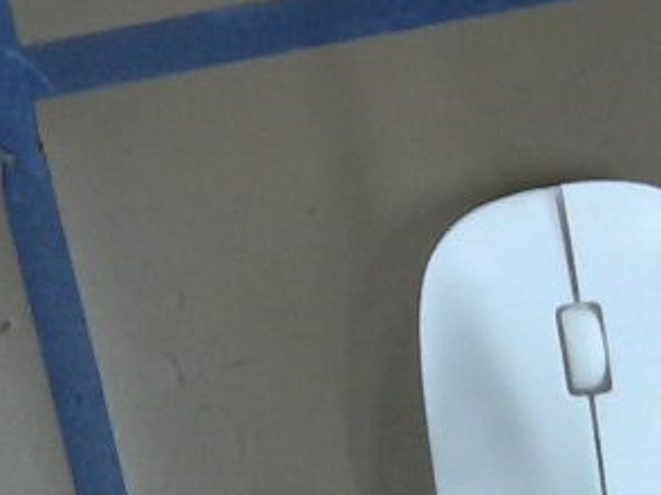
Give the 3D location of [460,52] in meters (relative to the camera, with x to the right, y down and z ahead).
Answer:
(0.024, -0.036, 0.191)

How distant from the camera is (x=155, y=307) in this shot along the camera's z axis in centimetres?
20.4

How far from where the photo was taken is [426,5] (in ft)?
0.624

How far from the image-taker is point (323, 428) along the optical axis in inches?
8.02

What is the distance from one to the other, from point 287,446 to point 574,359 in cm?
6.2

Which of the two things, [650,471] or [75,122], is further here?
[75,122]

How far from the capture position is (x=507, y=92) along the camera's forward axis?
0.191m

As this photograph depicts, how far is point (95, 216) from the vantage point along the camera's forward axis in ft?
0.663

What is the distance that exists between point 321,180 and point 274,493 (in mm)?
63

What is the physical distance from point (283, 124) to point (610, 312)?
0.069m

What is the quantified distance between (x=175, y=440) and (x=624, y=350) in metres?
0.089

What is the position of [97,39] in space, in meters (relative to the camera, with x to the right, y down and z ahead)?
(-0.042, -0.038, 0.197)

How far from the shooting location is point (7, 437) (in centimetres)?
21.0

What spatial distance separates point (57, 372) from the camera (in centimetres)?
20.7

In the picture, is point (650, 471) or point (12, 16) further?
point (12, 16)

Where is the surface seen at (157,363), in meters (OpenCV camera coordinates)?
(-0.033, 0.023, 0.205)

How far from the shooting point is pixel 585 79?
189 mm

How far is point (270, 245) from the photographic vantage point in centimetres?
20.0

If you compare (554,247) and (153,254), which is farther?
(153,254)

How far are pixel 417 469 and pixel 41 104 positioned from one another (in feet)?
0.326

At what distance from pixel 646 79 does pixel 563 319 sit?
4.8 centimetres
